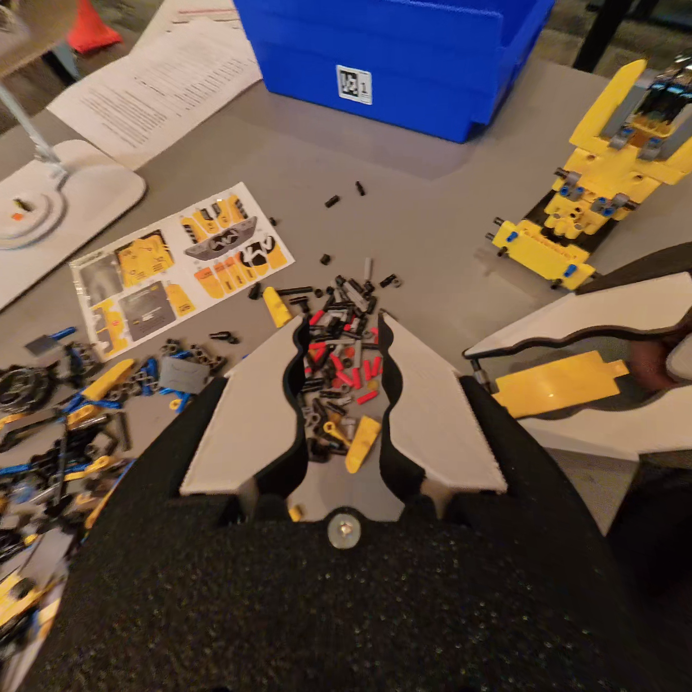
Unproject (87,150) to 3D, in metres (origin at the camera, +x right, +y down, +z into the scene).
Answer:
(-0.313, -0.236, 0.351)

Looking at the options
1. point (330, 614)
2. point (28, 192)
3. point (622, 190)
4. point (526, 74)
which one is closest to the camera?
point (330, 614)

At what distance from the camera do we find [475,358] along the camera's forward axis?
7.16 inches

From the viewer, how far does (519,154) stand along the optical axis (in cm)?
30.1

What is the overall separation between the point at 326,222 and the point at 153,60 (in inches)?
16.15

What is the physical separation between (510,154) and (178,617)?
404mm

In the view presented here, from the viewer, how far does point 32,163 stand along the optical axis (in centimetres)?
34.9

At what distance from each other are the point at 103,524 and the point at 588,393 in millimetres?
198

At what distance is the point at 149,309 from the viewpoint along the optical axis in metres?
0.264

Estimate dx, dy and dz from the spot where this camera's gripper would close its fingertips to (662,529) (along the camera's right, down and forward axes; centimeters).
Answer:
(23.9, 15.3, 6.6)

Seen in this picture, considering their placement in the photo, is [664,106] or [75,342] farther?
[75,342]

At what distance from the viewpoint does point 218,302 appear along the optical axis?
0.262 metres

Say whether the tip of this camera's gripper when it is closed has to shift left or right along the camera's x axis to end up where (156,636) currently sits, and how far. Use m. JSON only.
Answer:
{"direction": "left", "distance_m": 0.026}

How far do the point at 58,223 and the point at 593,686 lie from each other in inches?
18.35

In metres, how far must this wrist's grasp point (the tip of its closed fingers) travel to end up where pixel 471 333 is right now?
0.128

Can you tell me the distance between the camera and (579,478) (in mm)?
189

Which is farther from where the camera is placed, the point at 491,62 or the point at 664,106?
the point at 491,62

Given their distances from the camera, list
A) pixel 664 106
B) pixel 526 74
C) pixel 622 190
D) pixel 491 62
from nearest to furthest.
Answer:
pixel 664 106 < pixel 622 190 < pixel 491 62 < pixel 526 74

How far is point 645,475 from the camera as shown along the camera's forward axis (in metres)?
0.251

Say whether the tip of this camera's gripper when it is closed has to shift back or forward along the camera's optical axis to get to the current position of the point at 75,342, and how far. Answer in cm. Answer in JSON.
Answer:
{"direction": "forward", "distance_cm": 9.7}

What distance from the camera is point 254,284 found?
0.260 m

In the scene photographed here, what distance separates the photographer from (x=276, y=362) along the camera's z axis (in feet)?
0.329

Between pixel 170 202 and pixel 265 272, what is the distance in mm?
151

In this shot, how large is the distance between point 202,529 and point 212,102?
493 mm

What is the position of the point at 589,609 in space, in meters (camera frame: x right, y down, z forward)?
(0.039, 0.042, 0.046)

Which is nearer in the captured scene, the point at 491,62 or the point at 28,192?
the point at 491,62

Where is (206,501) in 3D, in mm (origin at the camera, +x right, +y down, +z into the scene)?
(-29, 32, 60)
